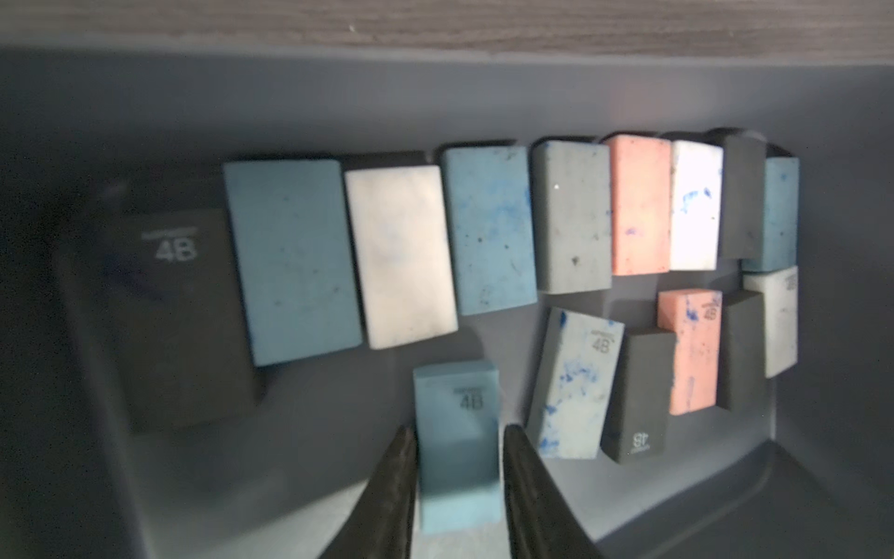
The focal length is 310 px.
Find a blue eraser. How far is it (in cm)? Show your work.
Pixel: (457, 445)
Endpoints: (418, 448), (499, 445)
Span in the image = √((499 − 418)² + (448 − 445)²) = 81 px
Physical span ≈ 2.3 cm
Distance = focal length × physical span ÷ span in the image = 310 × 2.3 ÷ 81 = 8.8 cm
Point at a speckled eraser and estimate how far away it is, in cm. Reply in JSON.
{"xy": [575, 382], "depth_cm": 10.1}
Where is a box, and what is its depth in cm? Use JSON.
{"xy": [289, 435], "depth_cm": 8.6}
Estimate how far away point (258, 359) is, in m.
0.07
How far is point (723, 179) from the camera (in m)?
0.12
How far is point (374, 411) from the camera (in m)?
0.09
